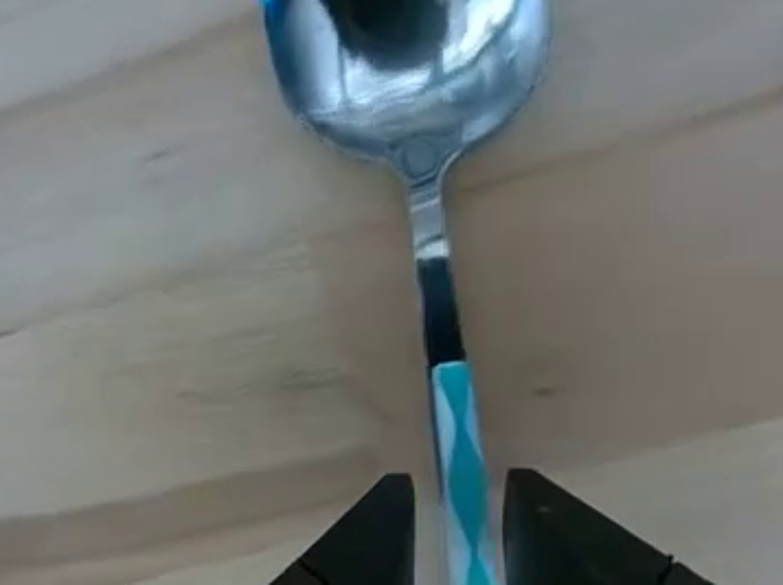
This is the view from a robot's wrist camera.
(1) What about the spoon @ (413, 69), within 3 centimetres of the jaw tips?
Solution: no
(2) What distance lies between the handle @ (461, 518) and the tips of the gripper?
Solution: 0.008 metres
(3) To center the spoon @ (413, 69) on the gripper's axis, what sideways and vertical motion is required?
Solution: 0.005 metres to the left, then 0.062 metres up
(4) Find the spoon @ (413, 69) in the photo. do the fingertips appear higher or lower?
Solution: lower
